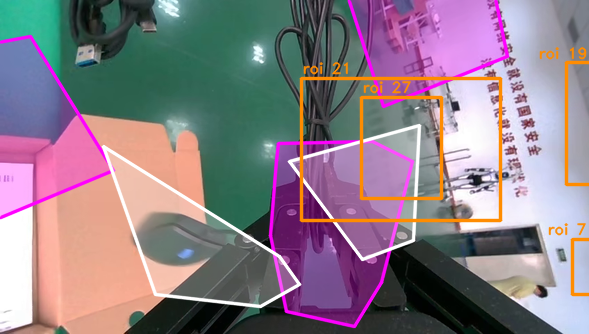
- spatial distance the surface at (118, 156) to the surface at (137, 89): 18.8 centimetres
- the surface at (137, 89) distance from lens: 57.8 centimetres
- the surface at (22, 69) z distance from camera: 42.6 centimetres
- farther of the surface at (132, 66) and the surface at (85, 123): The surface at (132, 66)
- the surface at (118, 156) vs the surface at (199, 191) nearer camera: The surface at (118, 156)
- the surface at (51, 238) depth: 38.1 centimetres
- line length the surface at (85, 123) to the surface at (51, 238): 15.9 centimetres
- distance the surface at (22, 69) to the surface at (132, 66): 17.6 centimetres
